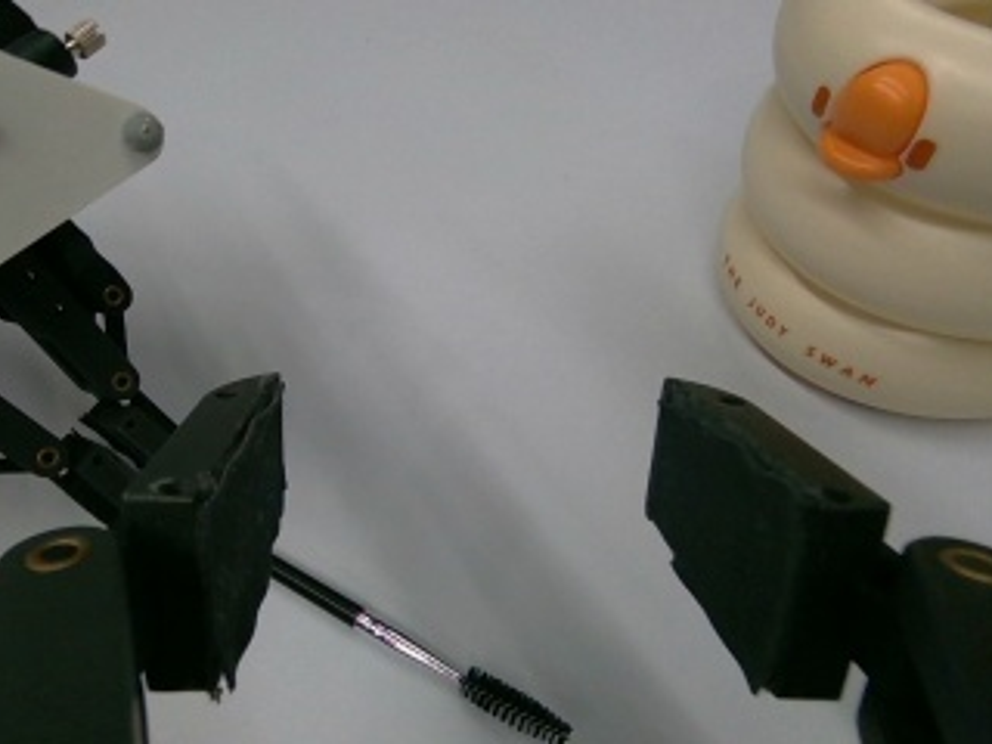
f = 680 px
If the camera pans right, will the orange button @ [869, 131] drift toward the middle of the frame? yes
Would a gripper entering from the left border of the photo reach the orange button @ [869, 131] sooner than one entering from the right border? no
